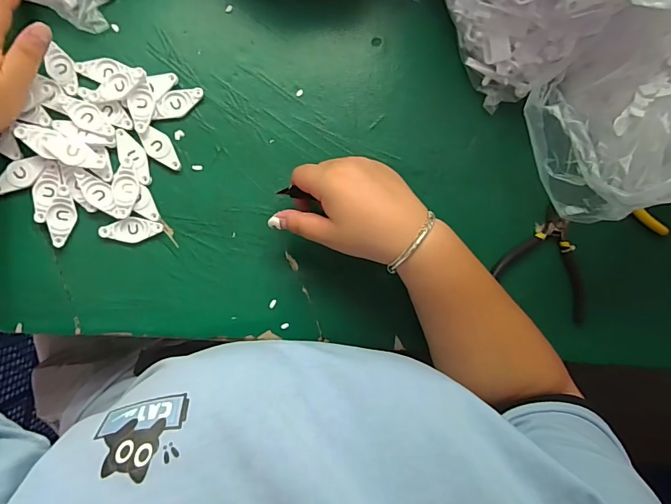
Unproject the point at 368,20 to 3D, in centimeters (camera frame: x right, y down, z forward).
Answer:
(3.3, -22.9, 41.6)

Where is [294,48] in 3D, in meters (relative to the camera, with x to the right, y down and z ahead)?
(-0.040, -0.197, 0.407)

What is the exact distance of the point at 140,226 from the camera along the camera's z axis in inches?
15.30

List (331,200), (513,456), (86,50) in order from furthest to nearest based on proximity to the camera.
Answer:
(86,50) → (331,200) → (513,456)

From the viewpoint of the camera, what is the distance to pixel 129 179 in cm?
38.1

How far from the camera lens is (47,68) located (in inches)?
14.80

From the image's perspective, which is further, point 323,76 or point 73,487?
point 323,76

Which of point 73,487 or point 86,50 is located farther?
point 86,50

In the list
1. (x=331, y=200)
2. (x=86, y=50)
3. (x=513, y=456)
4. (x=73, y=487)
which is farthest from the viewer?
(x=86, y=50)

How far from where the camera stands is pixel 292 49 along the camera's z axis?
15.99 inches

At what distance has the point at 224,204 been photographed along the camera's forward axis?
0.402 m

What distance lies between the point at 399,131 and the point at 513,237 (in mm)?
162

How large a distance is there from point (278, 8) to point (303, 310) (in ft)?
0.965

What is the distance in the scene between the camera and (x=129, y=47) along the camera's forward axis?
38.8 cm

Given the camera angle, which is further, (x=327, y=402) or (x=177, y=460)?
(x=327, y=402)

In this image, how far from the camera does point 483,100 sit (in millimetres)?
420

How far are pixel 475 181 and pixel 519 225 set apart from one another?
66 millimetres

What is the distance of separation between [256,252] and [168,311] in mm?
101

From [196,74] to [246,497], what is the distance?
35.5 centimetres

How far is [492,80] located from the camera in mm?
412

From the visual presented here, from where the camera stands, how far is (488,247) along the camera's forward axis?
435mm

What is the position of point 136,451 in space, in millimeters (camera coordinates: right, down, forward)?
(-110, 110, 232)

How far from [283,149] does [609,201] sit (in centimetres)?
28.3
